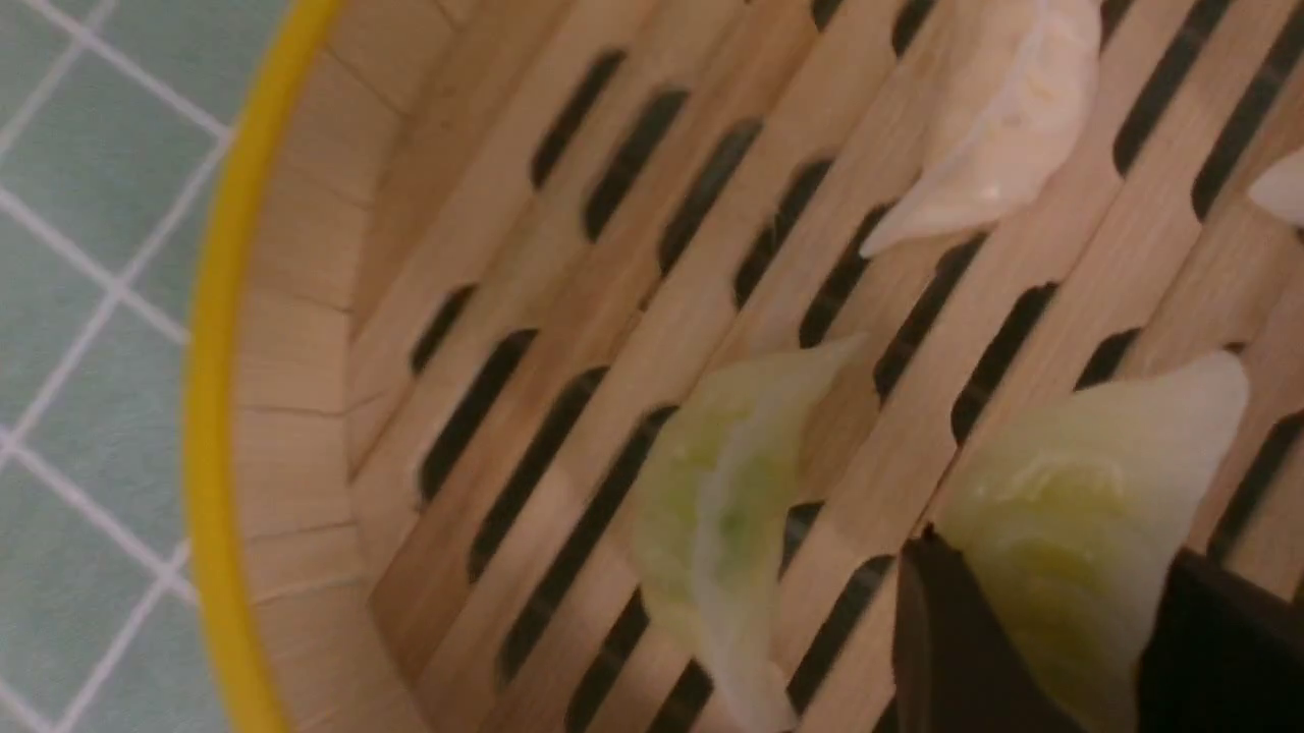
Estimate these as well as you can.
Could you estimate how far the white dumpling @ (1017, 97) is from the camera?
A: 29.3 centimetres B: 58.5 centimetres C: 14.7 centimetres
C: 14.7 centimetres
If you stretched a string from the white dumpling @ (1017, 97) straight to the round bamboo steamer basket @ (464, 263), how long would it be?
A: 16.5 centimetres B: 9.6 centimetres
B: 9.6 centimetres
